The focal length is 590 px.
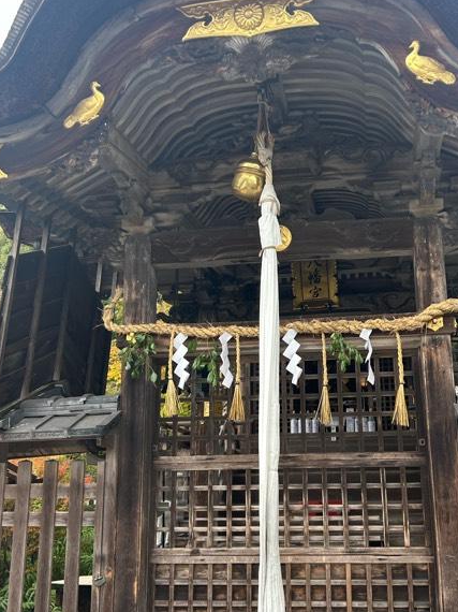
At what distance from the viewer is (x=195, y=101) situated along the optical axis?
539 cm

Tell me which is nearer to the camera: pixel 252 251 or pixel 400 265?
pixel 252 251

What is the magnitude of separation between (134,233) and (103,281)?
73.8 inches

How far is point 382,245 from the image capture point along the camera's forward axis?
5.40m

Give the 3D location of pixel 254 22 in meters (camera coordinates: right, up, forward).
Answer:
(0.20, 2.07, 4.45)

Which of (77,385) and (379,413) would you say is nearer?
(379,413)

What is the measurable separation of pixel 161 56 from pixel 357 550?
4286mm

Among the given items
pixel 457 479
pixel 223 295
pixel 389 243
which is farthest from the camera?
pixel 223 295

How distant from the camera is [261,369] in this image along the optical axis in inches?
162

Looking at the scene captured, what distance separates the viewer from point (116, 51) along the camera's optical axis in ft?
15.8

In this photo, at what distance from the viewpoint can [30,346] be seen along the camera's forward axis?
6.18 m

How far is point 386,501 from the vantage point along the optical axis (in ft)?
15.6

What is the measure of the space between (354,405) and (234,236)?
3.68 m

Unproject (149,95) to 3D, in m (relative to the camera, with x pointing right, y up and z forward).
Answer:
(-0.66, 1.79, 5.19)

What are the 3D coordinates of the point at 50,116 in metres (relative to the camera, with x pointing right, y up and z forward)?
(-1.45, 1.55, 5.07)

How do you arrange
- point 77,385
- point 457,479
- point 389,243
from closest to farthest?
1. point 457,479
2. point 389,243
3. point 77,385

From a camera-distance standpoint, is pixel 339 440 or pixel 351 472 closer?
pixel 339 440

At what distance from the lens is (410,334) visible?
4.93 m

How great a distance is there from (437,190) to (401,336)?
58.3 inches

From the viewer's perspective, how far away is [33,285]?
643cm

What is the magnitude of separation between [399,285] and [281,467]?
4.41 m

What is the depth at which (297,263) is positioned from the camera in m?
7.53

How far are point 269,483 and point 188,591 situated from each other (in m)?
1.78
